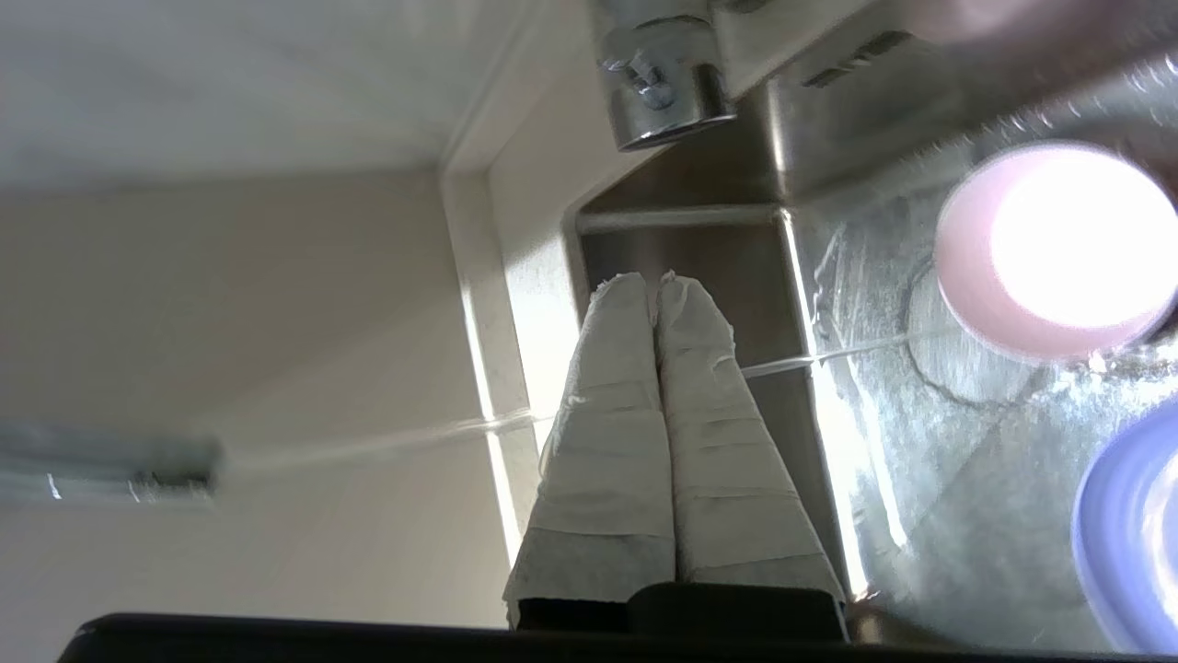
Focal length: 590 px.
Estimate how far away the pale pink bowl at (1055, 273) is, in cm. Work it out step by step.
True span ≈ 12.5 cm
Edge pixels: (1055, 141), (1055, 360)
Span in the image = 360 - 141 = 219 px
Depth = focal length * true span / span in the image = 590 * 12.5 / 219 = 33.7 cm
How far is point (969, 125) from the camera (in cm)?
38.1
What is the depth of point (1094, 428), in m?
0.354
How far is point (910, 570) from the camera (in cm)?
48.9
